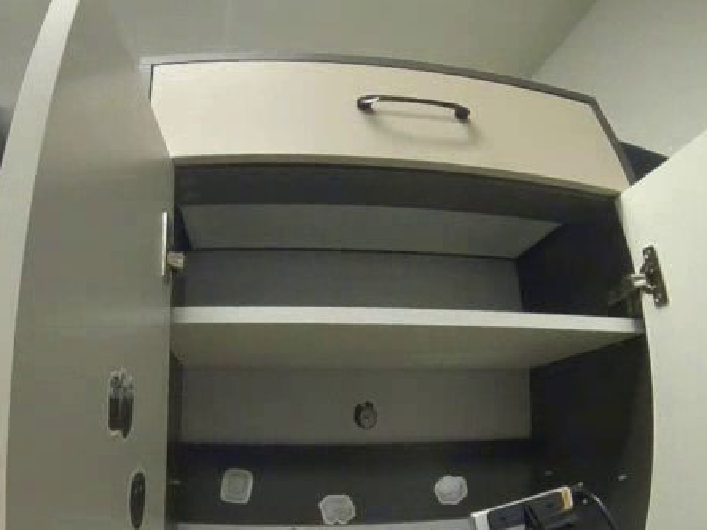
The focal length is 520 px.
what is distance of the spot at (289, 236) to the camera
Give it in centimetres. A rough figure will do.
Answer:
Approximately 68 cm
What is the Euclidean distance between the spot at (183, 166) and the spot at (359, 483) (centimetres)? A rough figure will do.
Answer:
Approximately 50 cm
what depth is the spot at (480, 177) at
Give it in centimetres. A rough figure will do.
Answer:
Approximately 53 cm
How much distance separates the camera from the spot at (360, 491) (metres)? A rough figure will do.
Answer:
Approximately 0.63 m
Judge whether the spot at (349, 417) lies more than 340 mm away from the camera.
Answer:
Yes
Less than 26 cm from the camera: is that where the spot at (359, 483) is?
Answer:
No
